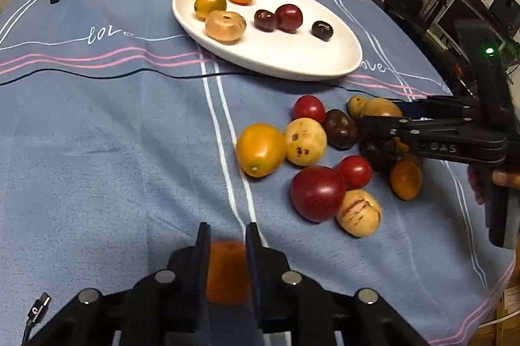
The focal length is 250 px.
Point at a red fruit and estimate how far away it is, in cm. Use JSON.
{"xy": [318, 189], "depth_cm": 16.4}
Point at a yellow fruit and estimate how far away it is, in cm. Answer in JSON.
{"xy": [261, 143], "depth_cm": 17.6}
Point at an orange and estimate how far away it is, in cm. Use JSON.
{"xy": [227, 287], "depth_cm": 12.3}
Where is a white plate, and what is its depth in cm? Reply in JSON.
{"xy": [279, 54], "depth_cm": 27.6}
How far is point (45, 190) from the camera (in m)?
0.156
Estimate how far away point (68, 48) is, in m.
0.229
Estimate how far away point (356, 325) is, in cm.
5.7
